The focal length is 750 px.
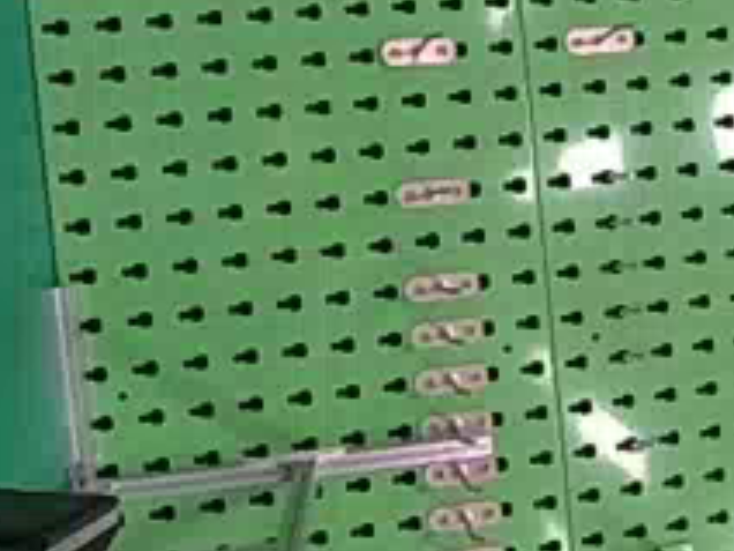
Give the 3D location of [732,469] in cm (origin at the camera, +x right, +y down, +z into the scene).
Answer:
(41.7, 22.3, 81.5)

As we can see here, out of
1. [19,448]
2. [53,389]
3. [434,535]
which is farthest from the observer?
[434,535]

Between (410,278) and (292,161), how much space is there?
6.83 inches

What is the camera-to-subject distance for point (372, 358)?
803 millimetres

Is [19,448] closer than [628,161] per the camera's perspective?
Yes

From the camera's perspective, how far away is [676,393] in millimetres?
810

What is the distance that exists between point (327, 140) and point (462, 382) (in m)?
0.29

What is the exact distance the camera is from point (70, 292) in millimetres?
786

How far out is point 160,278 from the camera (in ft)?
2.60

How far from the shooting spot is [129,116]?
78.1cm

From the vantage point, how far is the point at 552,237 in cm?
79.6

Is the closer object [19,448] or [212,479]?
[19,448]

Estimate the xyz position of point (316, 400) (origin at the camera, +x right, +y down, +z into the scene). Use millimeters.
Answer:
(-49, 130, 804)

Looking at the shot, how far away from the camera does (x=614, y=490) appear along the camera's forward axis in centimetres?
81.5

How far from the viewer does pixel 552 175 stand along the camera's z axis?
0.79m

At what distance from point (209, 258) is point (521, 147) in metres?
0.35

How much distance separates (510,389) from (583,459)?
0.12 m

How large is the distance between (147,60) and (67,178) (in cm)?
14.3

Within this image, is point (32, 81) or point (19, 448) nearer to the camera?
point (19, 448)

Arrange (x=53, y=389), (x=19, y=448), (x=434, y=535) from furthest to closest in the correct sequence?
(x=434, y=535), (x=53, y=389), (x=19, y=448)

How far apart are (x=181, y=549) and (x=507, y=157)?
53.0 centimetres

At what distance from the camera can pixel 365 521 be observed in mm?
814

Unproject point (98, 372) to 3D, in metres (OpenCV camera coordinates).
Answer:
(-0.269, 0.098, 0.810)
